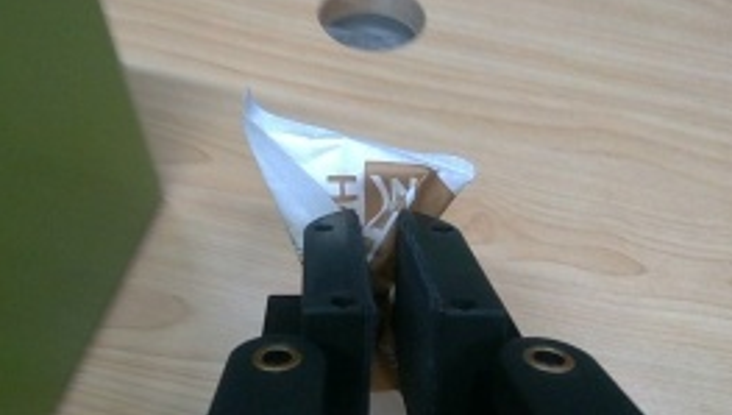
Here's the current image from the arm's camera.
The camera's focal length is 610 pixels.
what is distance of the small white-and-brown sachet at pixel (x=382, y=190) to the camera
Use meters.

approximately 0.114m

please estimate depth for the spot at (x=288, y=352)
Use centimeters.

approximately 7.2cm

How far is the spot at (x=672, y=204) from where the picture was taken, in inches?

approximately 9.5in

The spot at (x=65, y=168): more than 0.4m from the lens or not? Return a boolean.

false

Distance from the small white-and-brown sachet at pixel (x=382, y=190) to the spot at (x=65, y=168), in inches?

approximately 3.5in

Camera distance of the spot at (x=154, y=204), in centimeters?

approximately 21.2cm

